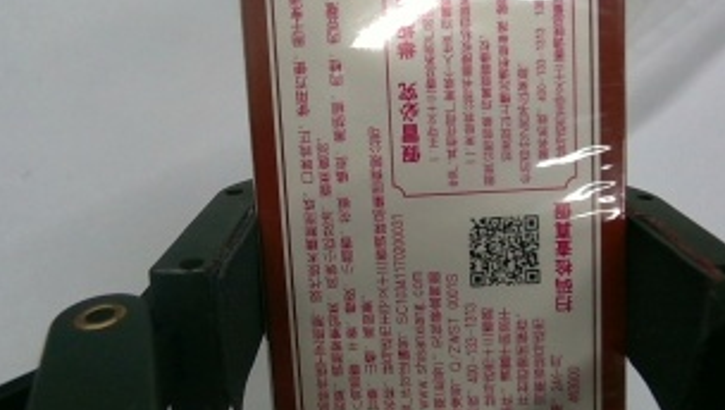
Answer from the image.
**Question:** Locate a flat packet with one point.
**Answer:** (437,196)

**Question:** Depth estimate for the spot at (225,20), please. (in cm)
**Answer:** 24.5 cm

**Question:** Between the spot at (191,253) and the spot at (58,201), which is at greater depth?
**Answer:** The spot at (58,201)

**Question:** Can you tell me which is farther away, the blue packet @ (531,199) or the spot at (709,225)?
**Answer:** No blue packet in this image

